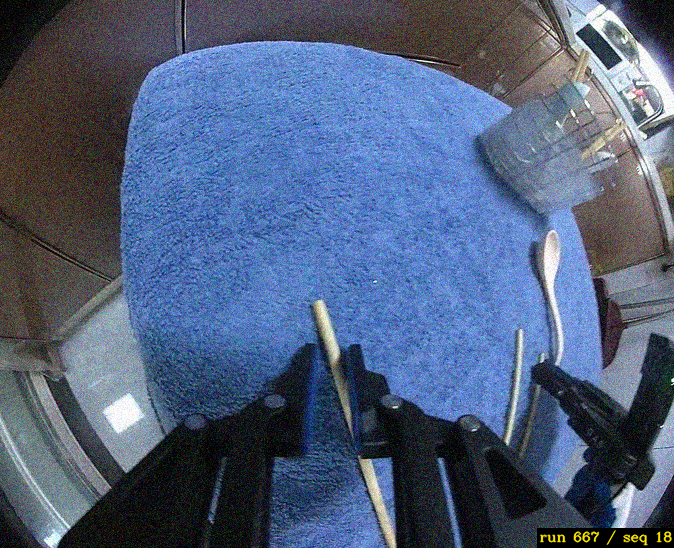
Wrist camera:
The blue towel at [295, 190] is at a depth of 0.133 m.
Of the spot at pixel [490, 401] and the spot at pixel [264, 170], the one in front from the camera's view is the spot at pixel [264, 170].
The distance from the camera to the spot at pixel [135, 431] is 0.341 m.
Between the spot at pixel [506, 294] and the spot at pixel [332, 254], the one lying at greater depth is the spot at pixel [506, 294].
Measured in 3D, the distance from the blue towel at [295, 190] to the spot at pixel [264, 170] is 0.021 m.
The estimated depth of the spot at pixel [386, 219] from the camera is 0.148 m.
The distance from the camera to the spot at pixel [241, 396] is 0.106 m.
